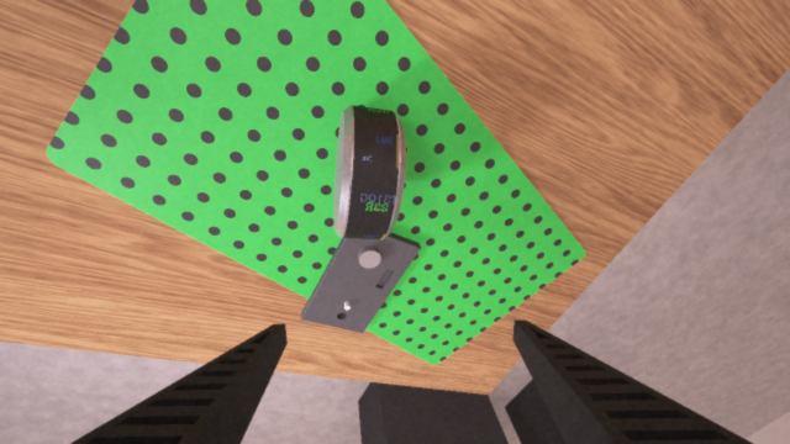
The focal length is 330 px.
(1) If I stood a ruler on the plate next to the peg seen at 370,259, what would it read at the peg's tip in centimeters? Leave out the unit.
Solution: 0.8
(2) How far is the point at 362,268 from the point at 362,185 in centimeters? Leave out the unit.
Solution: 14.0
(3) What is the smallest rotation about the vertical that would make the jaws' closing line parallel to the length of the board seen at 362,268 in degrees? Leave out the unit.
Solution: 59
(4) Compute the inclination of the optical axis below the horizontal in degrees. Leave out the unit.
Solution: 57
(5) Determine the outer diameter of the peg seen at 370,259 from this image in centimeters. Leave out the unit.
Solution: 2.0
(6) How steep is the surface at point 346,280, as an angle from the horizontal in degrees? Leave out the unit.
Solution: 0
